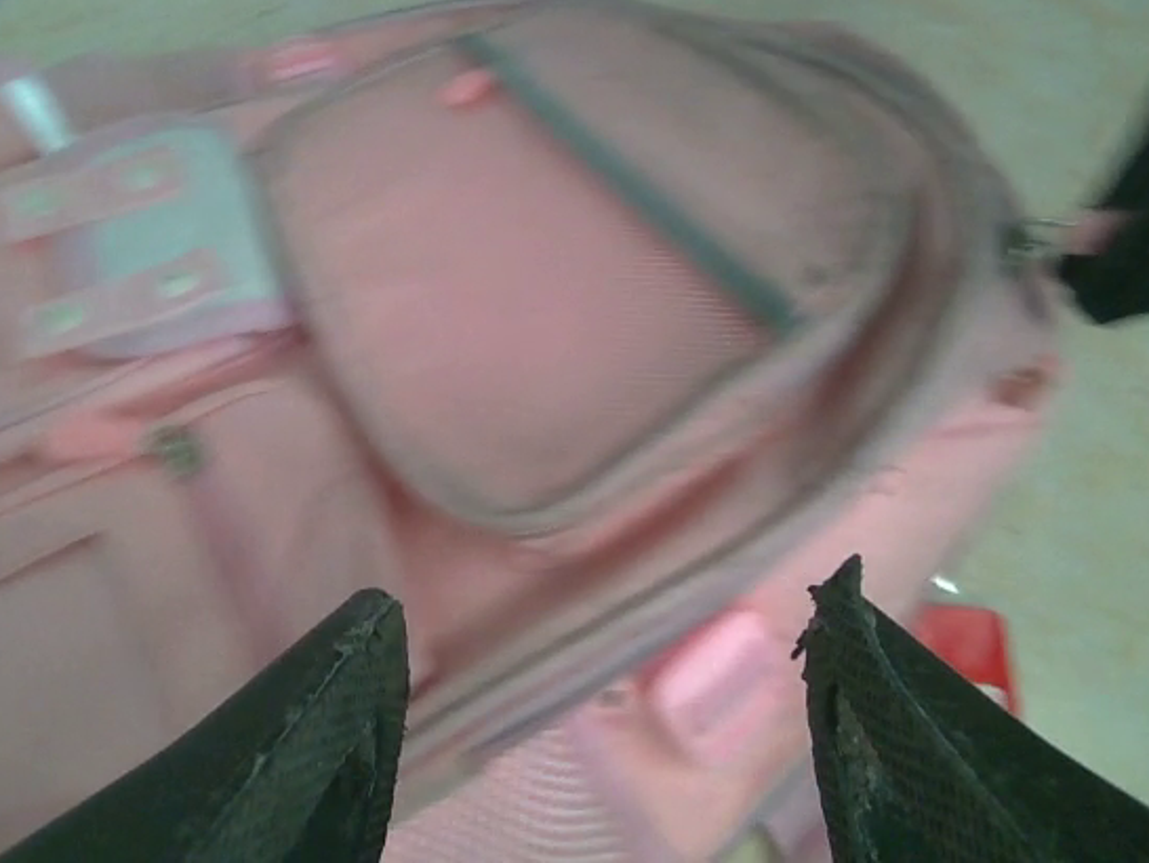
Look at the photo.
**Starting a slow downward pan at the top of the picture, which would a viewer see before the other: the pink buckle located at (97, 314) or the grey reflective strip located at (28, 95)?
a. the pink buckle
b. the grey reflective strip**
b

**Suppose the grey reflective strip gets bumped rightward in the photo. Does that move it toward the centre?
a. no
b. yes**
b

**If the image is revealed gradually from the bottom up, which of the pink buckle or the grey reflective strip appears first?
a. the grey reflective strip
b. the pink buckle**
b

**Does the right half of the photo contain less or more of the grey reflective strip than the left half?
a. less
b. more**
a

